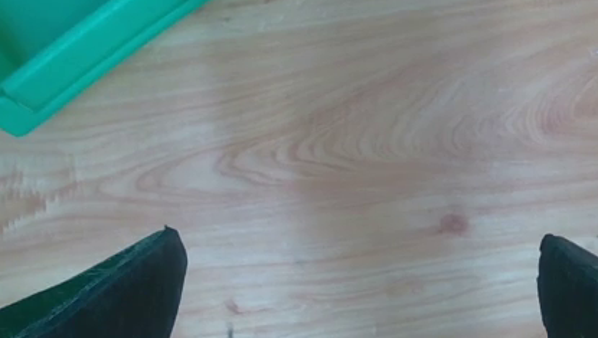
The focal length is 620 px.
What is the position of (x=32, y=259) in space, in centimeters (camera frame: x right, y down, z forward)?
(-14.1, 4.9, 34.7)

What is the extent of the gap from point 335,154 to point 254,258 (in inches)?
2.85

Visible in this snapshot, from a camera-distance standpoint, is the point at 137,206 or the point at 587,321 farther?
the point at 137,206

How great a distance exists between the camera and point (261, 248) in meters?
0.346

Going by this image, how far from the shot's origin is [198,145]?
0.339 m

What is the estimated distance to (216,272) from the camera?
348mm

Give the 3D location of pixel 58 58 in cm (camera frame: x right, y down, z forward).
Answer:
(-10.6, -4.9, 28.9)

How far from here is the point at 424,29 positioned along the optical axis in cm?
33.0

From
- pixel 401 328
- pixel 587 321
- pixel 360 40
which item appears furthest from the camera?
pixel 401 328

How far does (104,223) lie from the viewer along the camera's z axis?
344mm

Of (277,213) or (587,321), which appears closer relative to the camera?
(587,321)

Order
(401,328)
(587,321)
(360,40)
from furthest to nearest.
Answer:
(401,328) > (360,40) > (587,321)

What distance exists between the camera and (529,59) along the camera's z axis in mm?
332

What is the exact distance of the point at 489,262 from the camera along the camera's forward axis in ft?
1.143

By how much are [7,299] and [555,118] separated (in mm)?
315

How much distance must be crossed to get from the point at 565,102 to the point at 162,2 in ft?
0.718

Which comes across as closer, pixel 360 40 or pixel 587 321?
pixel 587 321

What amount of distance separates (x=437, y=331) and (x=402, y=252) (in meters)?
0.052

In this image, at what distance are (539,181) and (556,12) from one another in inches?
3.72

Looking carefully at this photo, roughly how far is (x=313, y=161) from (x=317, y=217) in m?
0.031

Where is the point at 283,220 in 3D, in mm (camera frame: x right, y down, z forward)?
(-8, 28, 344)

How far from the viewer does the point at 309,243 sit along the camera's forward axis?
0.346 meters

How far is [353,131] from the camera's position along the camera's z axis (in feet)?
1.108
